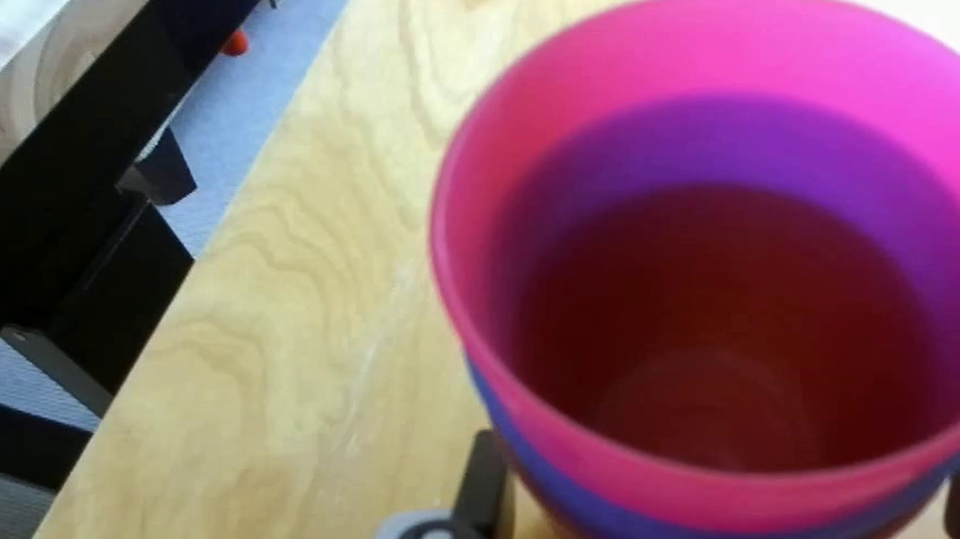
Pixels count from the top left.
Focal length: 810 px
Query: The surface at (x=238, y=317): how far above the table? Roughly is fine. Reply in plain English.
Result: Its height is 0in.
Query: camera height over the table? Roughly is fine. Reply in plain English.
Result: It's 8in up.
